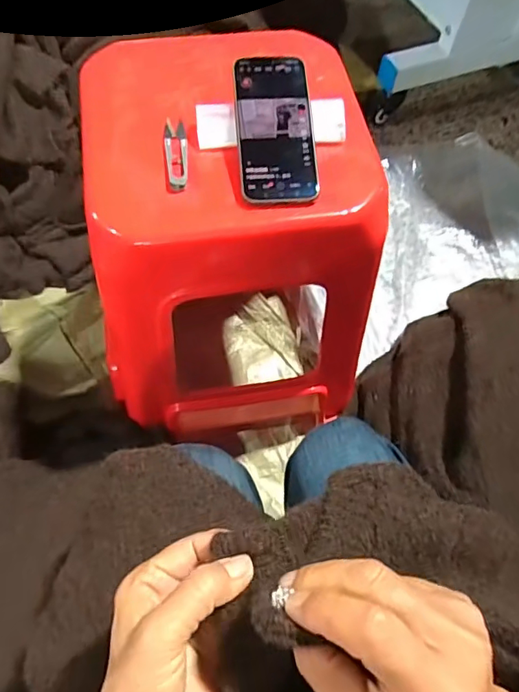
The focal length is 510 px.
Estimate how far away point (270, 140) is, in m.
0.499
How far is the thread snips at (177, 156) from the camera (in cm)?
51.6
